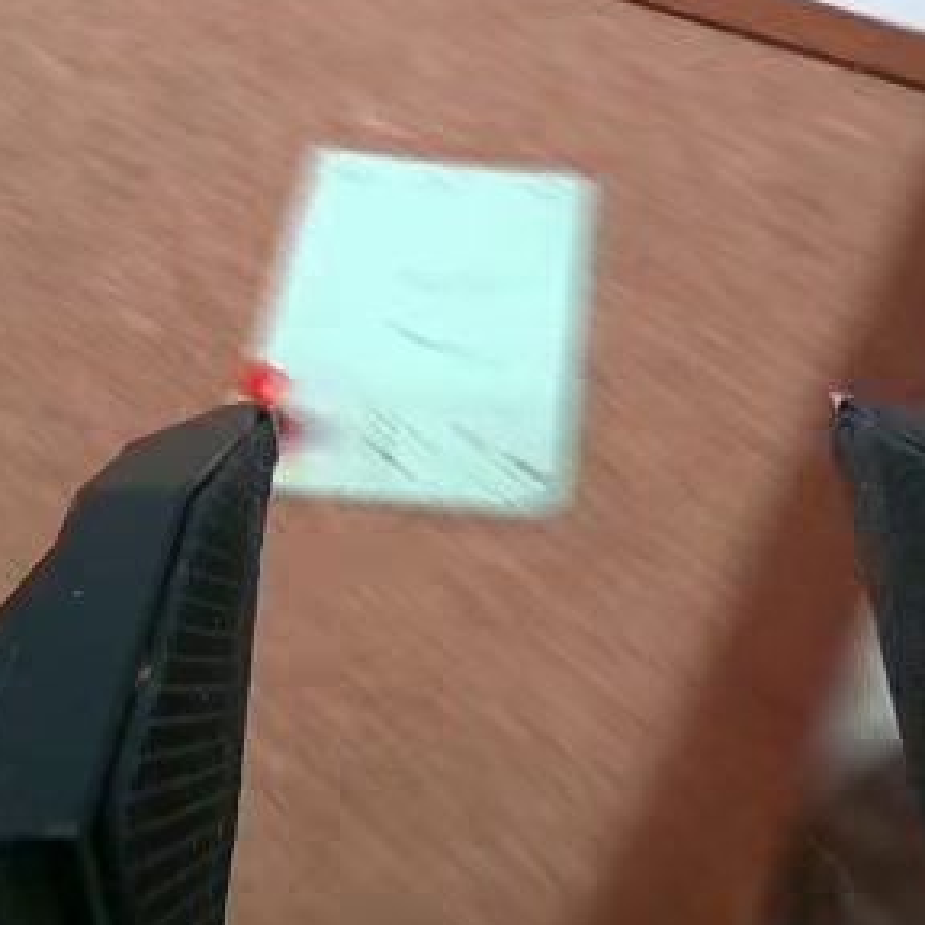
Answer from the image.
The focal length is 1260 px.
Input: Set the gripper width for the pale green note at (425, 319): how wide is it (cm)? Reply in plain English.
Output: It's about 5.1cm across.
Input: In this picture, how far from the camera is the pale green note at (425, 319) (cm)? Reply in plain English.
Output: The pale green note at (425, 319) sits about 20.4cm away.
Input: the depth at the red pushpin at (261, 377) (cm)? Reply in plain English.
Output: 19.5cm or so.
